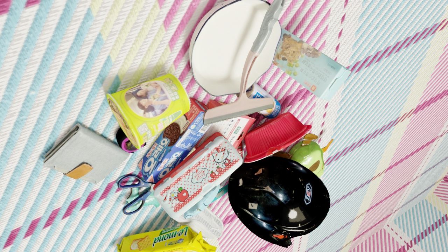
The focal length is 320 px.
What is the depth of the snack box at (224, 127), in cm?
77.1
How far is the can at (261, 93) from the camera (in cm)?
76.9
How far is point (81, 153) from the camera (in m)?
0.609
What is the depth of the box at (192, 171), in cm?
70.7
